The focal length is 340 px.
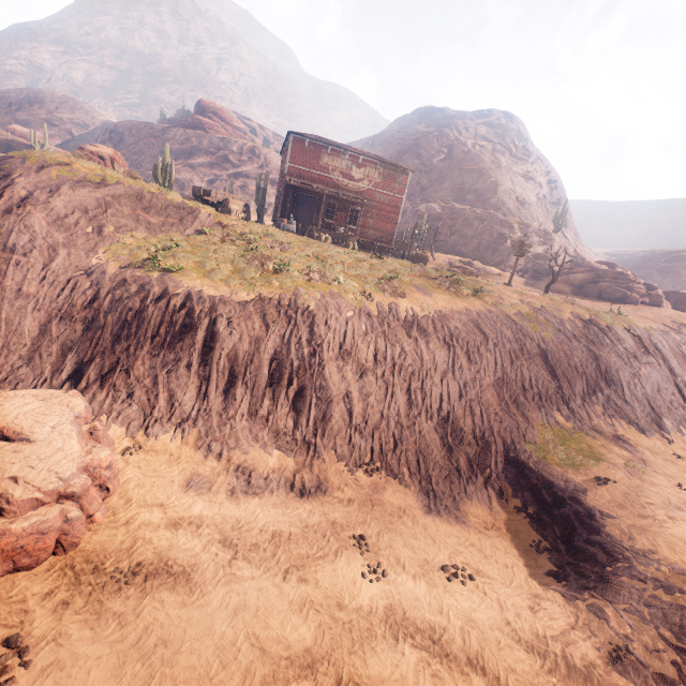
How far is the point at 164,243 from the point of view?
16.6 m

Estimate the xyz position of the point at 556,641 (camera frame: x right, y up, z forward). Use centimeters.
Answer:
(449, -627, 720)

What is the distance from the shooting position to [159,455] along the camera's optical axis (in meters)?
10.5

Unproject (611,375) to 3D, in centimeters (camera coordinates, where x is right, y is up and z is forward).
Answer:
(1272, -155, 1625)

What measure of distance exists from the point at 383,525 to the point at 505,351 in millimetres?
9478

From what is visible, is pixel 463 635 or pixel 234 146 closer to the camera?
pixel 463 635

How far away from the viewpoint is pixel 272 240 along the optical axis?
1895 cm

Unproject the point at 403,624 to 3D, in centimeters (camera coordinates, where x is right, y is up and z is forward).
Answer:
(127, -591, 720)

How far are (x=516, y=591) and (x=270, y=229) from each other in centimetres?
2094

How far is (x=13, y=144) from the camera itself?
43875mm

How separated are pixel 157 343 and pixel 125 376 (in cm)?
148

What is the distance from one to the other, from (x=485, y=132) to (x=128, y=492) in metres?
75.8

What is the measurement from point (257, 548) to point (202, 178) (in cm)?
5496

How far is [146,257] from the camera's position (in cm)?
1499

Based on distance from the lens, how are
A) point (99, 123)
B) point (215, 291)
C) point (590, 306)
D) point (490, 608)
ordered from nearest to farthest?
point (490, 608), point (215, 291), point (590, 306), point (99, 123)

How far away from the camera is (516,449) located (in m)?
12.8

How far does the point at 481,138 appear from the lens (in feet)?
202

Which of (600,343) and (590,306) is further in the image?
(590,306)

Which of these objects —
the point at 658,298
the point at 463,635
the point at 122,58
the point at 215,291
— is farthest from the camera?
the point at 122,58

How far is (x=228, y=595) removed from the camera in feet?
23.0

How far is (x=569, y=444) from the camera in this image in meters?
13.2

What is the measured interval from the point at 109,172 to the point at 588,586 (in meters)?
25.4

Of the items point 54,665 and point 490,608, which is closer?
point 54,665
